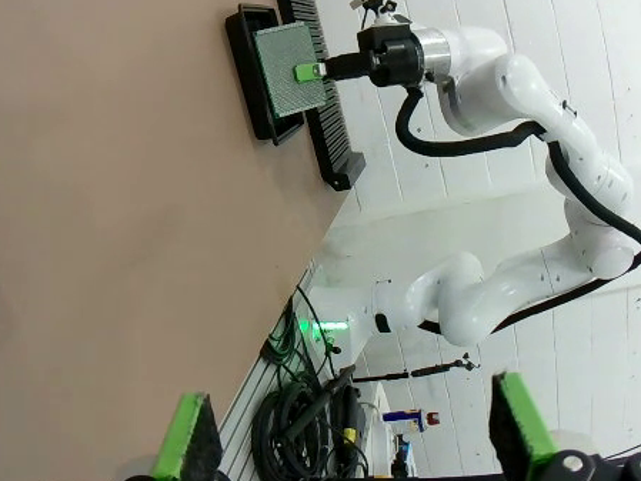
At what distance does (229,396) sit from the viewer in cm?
50.0

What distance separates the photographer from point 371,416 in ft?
4.178

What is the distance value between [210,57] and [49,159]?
0.301 m

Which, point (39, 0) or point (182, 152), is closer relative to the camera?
point (39, 0)

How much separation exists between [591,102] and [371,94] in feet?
3.041

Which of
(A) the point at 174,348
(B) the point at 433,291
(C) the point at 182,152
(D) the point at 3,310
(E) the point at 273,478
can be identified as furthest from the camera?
(B) the point at 433,291

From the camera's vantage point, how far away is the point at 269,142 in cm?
71.1

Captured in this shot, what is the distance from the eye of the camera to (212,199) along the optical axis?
0.533 m

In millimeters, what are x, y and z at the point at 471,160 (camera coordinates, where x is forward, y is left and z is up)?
(2066, -627, 334)

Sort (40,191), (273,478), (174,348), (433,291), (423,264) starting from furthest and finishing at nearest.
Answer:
1. (423,264)
2. (433,291)
3. (273,478)
4. (174,348)
5. (40,191)

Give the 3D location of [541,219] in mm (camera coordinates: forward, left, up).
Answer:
(2024, -924, 89)

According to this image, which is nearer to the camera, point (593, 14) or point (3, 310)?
point (3, 310)

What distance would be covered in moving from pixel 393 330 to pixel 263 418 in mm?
391

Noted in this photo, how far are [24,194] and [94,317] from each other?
10.0 centimetres

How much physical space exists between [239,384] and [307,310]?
22.53 inches

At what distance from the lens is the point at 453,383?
2.511m

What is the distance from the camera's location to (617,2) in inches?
67.21

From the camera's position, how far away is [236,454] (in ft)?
2.470

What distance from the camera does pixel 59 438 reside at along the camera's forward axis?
28.2 centimetres

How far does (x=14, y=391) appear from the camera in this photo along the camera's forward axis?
0.259 m

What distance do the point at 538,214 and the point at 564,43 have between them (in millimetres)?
727

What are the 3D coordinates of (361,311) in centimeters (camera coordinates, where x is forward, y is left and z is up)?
(109.5, -8.7, -15.3)
